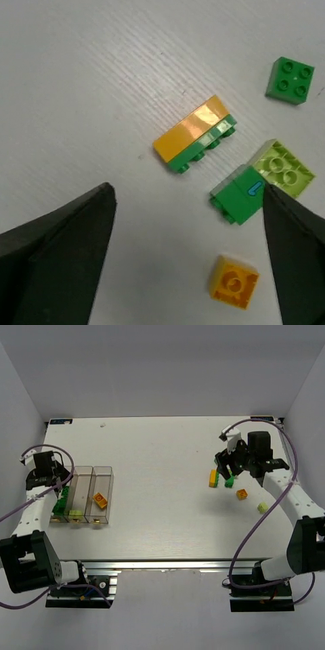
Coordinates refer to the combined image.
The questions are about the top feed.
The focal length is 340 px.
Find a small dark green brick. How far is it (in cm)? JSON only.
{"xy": [289, 80], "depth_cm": 28.7}
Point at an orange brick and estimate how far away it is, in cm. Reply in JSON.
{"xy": [234, 281], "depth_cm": 28.0}
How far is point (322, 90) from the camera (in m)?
0.310
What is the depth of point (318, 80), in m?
0.310
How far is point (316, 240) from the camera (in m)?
0.085
